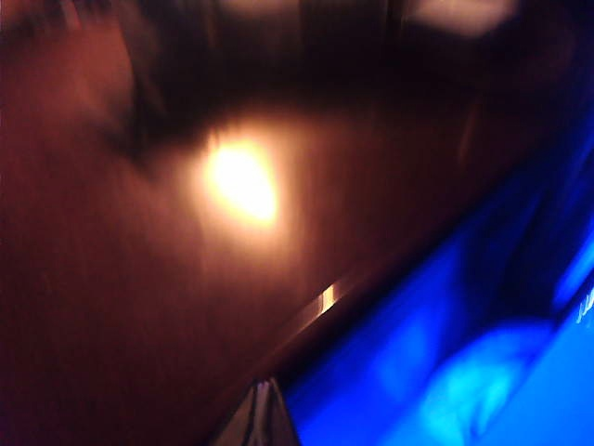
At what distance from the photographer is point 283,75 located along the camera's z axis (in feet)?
1.149

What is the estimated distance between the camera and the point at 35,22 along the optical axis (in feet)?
1.486

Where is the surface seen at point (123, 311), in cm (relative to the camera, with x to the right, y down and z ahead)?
(-8.2, 4.1, 19.4)

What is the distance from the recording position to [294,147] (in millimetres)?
279

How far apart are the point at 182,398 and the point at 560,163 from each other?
0.283 m

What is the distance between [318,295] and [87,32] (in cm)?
39.2

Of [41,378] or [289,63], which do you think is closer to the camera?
[41,378]

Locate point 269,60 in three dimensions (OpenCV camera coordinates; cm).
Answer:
(-2.7, -13.3, 35.0)

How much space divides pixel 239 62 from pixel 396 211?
19.8 centimetres

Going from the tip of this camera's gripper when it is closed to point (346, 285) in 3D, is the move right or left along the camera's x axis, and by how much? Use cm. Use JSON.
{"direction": "right", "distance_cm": 3.0}

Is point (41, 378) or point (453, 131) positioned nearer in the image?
point (41, 378)

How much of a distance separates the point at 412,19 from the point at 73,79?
29.4 centimetres

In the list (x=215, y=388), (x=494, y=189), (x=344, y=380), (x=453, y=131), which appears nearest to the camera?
(x=215, y=388)

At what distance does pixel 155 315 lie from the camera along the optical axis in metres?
0.192

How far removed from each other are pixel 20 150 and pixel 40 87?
90 millimetres

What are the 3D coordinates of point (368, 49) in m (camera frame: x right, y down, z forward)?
(0.056, -0.146, 0.359)

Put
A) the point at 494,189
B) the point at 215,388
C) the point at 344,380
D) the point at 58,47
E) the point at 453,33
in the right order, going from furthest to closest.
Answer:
the point at 58,47 > the point at 453,33 > the point at 494,189 > the point at 344,380 > the point at 215,388

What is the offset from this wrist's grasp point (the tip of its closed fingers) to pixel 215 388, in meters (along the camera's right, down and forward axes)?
(-0.025, 0.029, 0.072)

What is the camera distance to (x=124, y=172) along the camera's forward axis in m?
0.266

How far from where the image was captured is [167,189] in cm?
25.4

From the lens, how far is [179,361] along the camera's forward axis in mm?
176

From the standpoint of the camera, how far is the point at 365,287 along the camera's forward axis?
201mm

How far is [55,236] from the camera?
22.9 centimetres

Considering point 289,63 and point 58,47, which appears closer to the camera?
point 289,63

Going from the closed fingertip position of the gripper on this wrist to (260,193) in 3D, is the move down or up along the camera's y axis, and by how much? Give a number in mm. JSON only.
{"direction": "up", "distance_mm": 54}

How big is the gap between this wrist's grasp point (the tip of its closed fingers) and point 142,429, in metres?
0.089

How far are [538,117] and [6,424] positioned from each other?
340 millimetres
